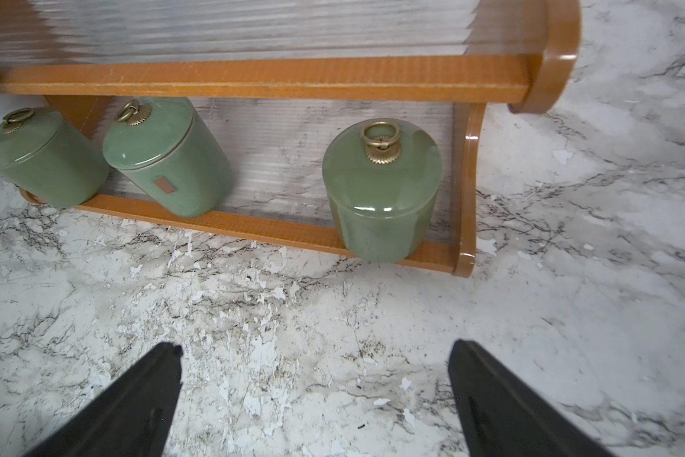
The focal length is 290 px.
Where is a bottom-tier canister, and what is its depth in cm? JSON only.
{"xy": [382, 189], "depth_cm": 17.2}
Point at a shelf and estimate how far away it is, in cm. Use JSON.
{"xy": [250, 76], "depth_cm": 15.7}
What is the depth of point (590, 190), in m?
0.243
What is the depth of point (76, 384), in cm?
27.5
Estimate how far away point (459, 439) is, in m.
0.200
